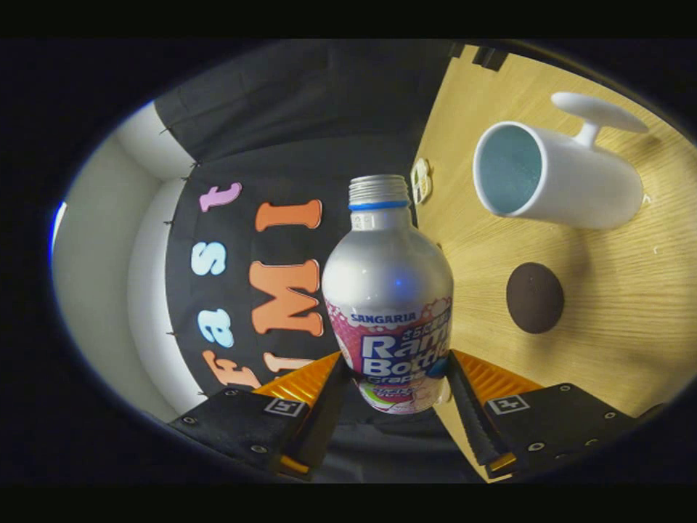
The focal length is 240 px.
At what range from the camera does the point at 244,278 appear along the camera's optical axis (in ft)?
2.285

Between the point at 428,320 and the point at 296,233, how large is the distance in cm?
63.4

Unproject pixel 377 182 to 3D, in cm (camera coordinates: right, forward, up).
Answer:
(1.1, 9.4, 3.8)

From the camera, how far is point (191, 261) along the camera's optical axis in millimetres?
722

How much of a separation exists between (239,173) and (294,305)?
0.540 meters

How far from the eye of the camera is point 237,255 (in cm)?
70.2

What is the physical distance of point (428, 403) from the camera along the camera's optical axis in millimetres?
119

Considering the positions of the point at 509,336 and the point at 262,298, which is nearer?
the point at 509,336

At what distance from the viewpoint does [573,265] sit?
0.326ft

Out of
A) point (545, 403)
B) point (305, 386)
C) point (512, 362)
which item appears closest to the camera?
point (545, 403)

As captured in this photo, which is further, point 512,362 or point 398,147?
point 398,147

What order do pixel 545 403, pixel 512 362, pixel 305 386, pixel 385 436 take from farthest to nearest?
pixel 385 436
pixel 512 362
pixel 305 386
pixel 545 403

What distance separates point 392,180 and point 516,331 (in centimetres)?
18.1

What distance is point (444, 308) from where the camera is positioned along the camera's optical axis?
9.4cm

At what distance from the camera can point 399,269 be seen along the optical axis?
88 millimetres

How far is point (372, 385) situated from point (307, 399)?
4.2cm

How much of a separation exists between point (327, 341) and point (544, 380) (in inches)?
24.13

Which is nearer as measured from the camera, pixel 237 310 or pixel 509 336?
pixel 509 336

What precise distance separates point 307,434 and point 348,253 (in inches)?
3.27

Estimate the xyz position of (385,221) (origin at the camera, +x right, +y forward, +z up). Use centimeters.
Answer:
(1.5, 9.5, 1.9)

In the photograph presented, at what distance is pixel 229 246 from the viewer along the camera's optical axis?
2.314 feet

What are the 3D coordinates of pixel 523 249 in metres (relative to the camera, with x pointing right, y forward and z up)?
(0.139, 0.153, 0.013)

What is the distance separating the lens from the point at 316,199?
0.677 m
